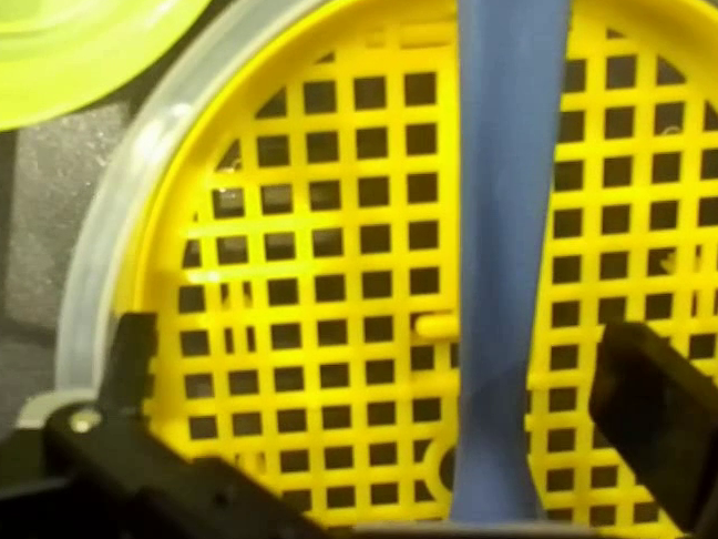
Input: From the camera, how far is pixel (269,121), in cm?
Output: about 17.6 centimeters
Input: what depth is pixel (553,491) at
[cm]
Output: about 21.3 centimeters
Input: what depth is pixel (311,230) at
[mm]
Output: about 187 millimeters
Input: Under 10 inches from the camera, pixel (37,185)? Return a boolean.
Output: true
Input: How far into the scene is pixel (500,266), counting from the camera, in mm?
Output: about 160 millimeters
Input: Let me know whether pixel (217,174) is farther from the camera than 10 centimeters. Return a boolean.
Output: true
